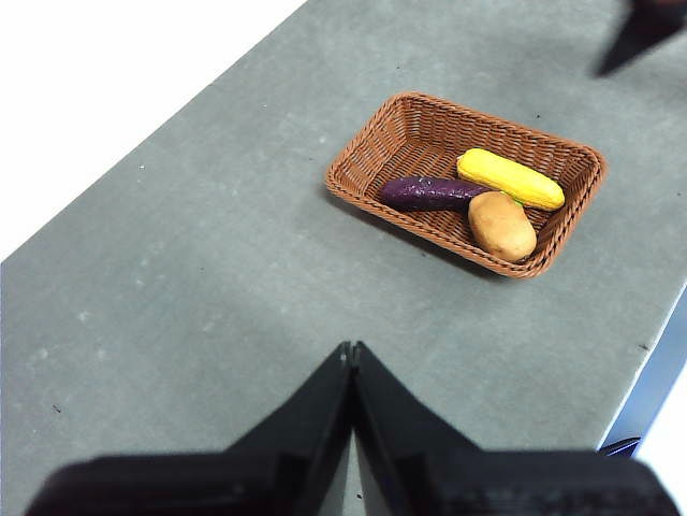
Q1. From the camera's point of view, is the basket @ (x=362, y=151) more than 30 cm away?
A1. Yes.

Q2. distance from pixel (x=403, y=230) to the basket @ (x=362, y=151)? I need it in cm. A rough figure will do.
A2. ~12 cm.

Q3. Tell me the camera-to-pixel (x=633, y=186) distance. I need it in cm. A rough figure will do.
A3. ~60 cm.

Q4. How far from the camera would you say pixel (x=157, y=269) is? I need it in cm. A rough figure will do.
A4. ~67 cm.

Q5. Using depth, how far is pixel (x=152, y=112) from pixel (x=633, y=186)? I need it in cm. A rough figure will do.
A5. ~73 cm.

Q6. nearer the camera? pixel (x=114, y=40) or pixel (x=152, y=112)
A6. Pixel (x=114, y=40).

